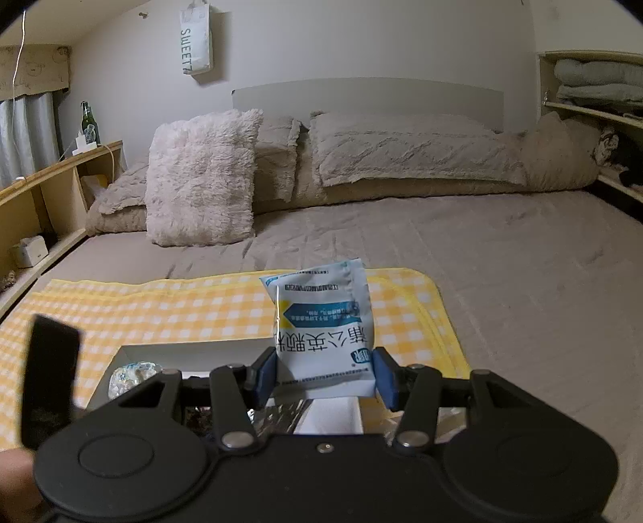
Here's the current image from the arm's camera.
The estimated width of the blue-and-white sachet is 46 mm.
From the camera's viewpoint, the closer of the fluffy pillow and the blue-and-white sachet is the blue-and-white sachet.
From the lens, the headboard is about 1013 mm away.
